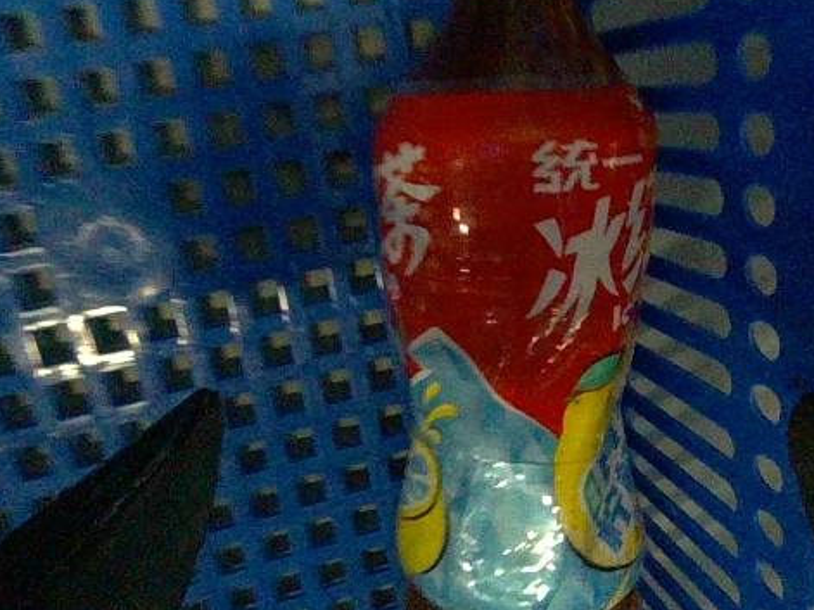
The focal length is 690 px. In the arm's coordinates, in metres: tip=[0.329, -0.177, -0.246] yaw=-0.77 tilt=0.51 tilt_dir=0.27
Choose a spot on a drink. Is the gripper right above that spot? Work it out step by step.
Drink: pixel (515, 272)
Spot straight below the gripper: (414, 343)
Gap right in the picture: about 0.016 m
Gap up in the picture: about 0.017 m
Picture right, in the arm's axes = (cos(yaw), sin(yaw)) = (cos(-0.77), sin(-0.77)) = (0.718, -0.696)
Picture up, in the arm's axes = (-sin(yaw), cos(yaw)) = (0.696, 0.718)
Move = gap right * picture right + gap up * picture up = 0.016 * (0.718, -0.696) + 0.017 * (0.696, 0.718) = (0.023, 0.001) m
Goal = tip + move = (0.329, -0.177) + (0.023, 0.001) = (0.352, -0.176) m
Distance to move = sqrt(0.023^2 + 0.001^2) = 0.023 m
Lined up (within 0.02 m)? 0.023 >= 0.02, so no
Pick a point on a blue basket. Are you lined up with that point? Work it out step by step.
Blue basket: pixel (95, 185)
Spot straight below the gripper: (414, 343)
Gap right in the picture: about -0.071 m
Gap up in the picture: about 0.033 m
Picture right, in the arm's axes = (cos(yaw), sin(yaw)) = (cos(-0.77), sin(-0.77)) = (0.718, -0.696)
Picture up, in the arm's axes = (-sin(yaw), cos(yaw)) = (0.696, 0.718)
Move = gap right * picture right + gap up * picture up = -0.071 * (0.718, -0.696) + 0.033 * (0.696, 0.718) = (-0.028, 0.073) m
Goal = tip + move = (0.329, -0.177) + (-0.028, 0.073) = (0.301, -0.104) m
Distance to move = sqrt((-0.028)^2 + 0.073^2) = 0.078 m
Lined up (within 0.02 m)? 0.078 >= 0.02, so no
